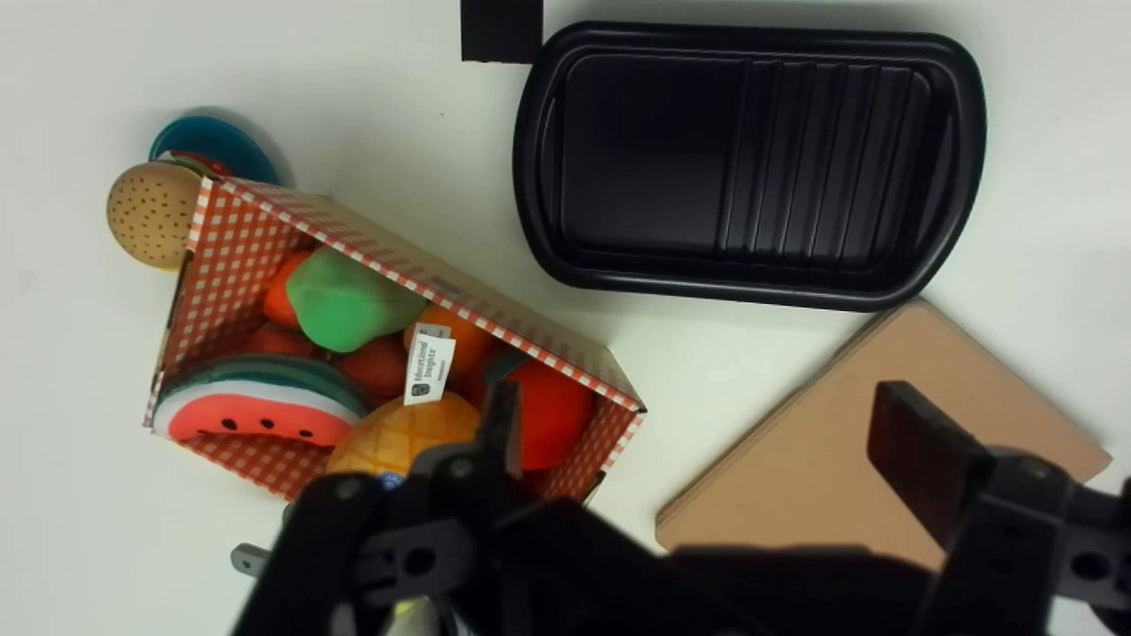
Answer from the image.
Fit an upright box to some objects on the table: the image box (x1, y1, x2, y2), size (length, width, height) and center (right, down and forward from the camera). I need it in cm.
- black tray: [513, 23, 985, 311], [25.2, 15.1, 2.6], [9.9, -8.7, 38.1] cm

